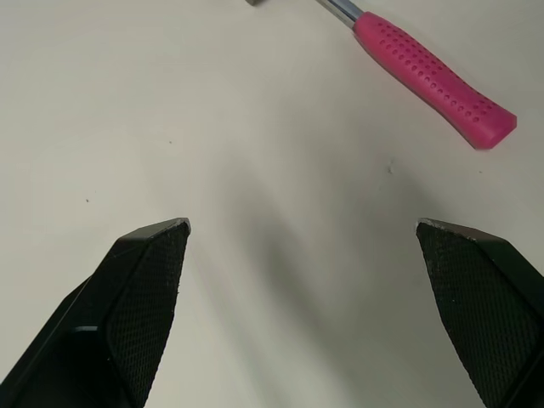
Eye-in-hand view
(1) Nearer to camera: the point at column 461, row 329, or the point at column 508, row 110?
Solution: point at column 461, row 329
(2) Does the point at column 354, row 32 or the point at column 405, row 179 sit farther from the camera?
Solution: point at column 354, row 32
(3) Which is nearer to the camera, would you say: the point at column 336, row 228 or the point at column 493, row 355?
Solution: point at column 493, row 355
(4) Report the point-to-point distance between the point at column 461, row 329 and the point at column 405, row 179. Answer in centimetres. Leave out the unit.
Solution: 13.3
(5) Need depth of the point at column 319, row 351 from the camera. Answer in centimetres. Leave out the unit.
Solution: 17.2
